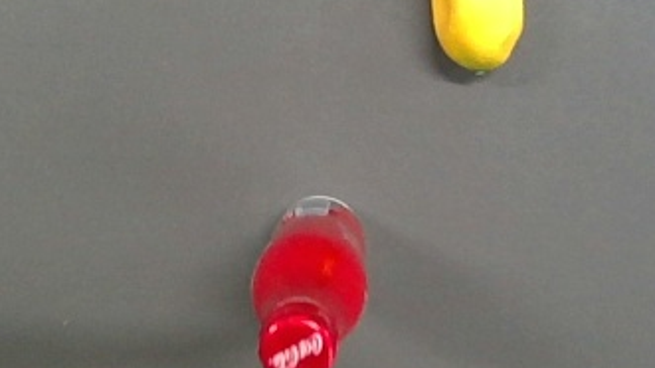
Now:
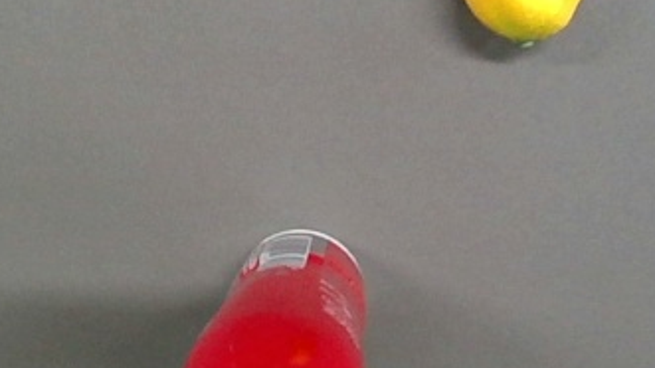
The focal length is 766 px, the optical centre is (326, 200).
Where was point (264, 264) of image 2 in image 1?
[298, 214]
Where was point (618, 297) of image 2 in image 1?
[540, 251]
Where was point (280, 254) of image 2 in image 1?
[309, 208]
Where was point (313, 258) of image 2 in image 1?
[332, 211]
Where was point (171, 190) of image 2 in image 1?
[230, 166]
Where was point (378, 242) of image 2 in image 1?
[374, 206]
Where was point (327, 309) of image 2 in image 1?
[345, 237]
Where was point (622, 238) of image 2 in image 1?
[544, 209]
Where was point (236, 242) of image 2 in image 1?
[276, 204]
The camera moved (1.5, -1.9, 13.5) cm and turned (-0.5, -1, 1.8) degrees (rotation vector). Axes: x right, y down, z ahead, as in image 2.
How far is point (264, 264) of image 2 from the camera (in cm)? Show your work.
In image 1: (298, 214)
Lens distortion: small
With the camera's turn undone = (298, 214) rotated by (0.5, 1, -1.8) degrees = (312, 208)
Parallax in y = 208 - 264 = -56 px
Pixels from centre = 208 - 200 = 8 px
Depth = (focal length * move down - pixels from centre * move ahead) / parallax = (766 * (-1.9) - 8 * 13.5) / (-56) = (-1455.4 - 108) / (-56) = -1563.4 / (-56) = 27.9 cm
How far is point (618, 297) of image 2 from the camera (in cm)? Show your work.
In image 1: (540, 251)
Lens distortion: small
With the camera's turn undone = (540, 251) rotated by (0.5, 1, -1.8) degrees = (556, 238)
Parallax in x = 556 - 618 = -62 px
Pixels from centre = 556 - 326 = 230 px
Depth = (focal length * move right - pixels from centre * move ahead) / parallax = (766 * 1.5 - 230 * 13.5) / (-62) = (1149 - 3105) / (-62) = -1956 / (-62) = 31.5 cm
